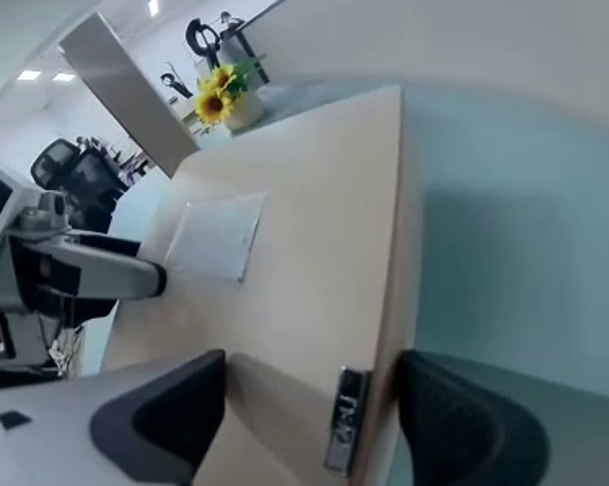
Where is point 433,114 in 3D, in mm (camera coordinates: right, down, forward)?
(196, -193, 314)

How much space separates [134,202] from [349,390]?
856 mm

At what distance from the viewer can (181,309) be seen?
11.8cm

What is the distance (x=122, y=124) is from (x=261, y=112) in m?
0.431

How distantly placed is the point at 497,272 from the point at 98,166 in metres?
1.917

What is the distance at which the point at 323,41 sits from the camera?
0.525m

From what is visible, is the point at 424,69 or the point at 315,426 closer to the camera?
the point at 315,426

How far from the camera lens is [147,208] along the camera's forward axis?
58.8cm

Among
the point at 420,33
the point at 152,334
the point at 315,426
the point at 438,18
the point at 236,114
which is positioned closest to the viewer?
the point at 315,426

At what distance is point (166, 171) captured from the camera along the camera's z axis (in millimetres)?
298

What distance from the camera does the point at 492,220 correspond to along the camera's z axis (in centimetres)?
18.9

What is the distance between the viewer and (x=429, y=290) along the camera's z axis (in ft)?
0.597

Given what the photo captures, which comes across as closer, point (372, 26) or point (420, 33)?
point (420, 33)

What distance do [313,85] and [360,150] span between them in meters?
0.632

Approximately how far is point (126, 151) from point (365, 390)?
783.7 cm

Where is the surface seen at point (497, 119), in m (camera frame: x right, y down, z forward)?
(0.264, -0.166, 0.256)

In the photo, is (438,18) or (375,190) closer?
(375,190)

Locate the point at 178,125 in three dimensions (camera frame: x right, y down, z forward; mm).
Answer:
(-165, -150, 276)

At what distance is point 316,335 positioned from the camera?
3.28 inches

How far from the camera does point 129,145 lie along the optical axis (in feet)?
18.303

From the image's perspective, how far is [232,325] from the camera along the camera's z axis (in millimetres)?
103

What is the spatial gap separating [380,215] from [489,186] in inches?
8.06

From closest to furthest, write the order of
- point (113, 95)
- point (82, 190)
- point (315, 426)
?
point (315, 426)
point (113, 95)
point (82, 190)
